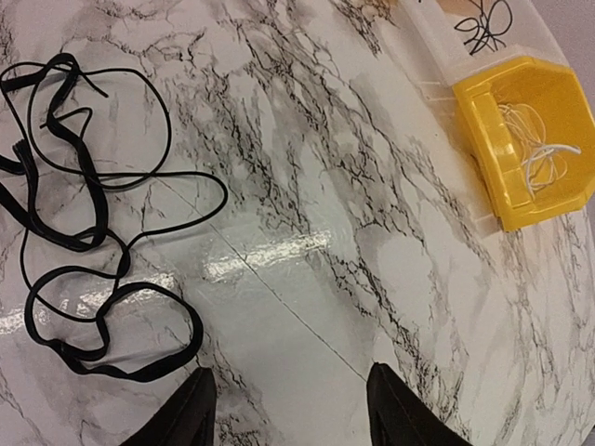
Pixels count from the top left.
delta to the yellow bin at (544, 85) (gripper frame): 9.8 inches right, 4.2 inches up, 7.8 inches forward.
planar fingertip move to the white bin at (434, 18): 4.6 inches right, 5.7 inches up.
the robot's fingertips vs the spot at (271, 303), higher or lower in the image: Lower.
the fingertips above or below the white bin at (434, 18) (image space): Below.
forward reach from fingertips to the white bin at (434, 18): 7.7 inches.
